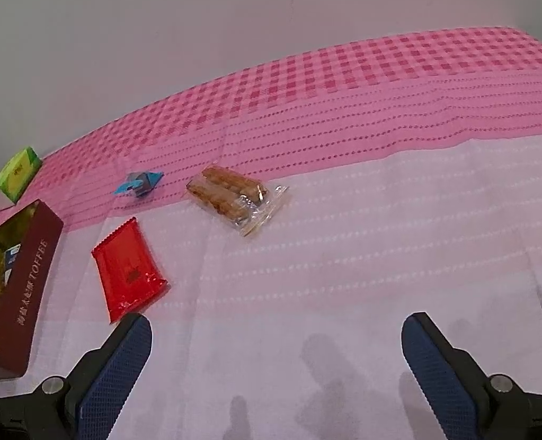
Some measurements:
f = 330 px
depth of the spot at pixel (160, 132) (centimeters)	46.1
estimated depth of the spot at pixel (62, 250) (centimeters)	35.4
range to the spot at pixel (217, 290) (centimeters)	23.7
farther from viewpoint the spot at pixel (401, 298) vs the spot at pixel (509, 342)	spot at pixel (401, 298)
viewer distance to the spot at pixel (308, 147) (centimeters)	31.1
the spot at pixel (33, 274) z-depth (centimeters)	31.3
